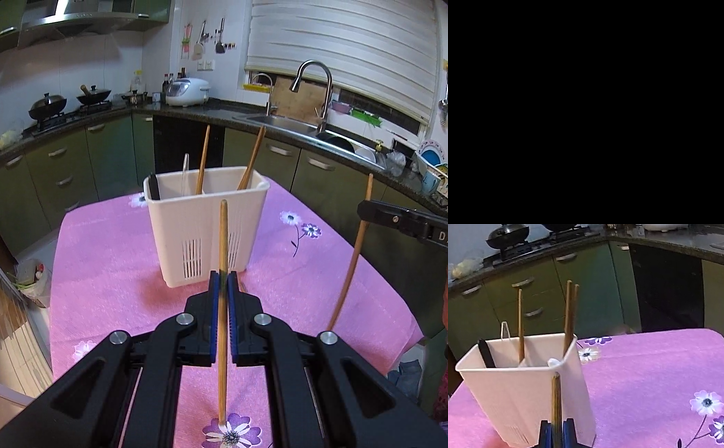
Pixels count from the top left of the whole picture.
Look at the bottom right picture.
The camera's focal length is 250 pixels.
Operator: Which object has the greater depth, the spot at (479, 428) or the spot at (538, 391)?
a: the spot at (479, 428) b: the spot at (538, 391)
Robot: a
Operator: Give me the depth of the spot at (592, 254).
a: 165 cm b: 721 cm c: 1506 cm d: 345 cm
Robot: a
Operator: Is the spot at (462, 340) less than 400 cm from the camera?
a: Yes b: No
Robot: a
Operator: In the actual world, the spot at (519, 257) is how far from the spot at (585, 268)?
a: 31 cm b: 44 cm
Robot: b
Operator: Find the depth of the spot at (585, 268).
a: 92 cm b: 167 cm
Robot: b
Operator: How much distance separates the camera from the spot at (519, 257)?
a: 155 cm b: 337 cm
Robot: a
